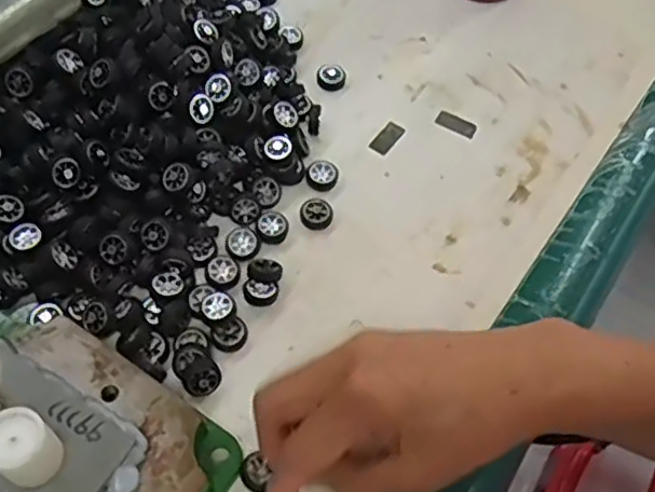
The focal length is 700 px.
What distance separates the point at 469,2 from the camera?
53.6 cm

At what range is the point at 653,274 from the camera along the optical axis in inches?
53.35

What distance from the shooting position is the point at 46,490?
11.69 inches

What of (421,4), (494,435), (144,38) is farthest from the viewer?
(421,4)

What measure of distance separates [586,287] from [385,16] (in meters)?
0.25

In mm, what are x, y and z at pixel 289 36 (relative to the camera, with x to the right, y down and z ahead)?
(-27, -151, 499)

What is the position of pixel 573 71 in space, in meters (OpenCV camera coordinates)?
(0.179, -0.127, 0.508)

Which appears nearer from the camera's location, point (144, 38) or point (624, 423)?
point (624, 423)

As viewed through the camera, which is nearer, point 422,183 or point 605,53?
point 422,183

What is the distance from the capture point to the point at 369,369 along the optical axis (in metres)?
0.30

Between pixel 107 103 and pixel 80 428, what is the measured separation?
0.19 metres

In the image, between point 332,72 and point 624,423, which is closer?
point 624,423

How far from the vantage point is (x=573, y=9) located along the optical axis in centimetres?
54.3

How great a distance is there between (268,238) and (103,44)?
0.510ft

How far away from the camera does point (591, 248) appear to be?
0.43 metres

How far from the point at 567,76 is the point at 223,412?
0.34 m

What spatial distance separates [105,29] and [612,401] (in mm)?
350

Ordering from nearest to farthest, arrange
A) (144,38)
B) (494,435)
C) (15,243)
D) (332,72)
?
(494,435), (15,243), (144,38), (332,72)

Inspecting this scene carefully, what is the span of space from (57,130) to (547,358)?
11.54 inches

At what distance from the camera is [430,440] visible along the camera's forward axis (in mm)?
298

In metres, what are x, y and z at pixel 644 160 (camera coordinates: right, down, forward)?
(0.214, -0.058, 0.470)

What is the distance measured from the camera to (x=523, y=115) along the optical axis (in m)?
0.49

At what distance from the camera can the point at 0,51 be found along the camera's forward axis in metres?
0.18
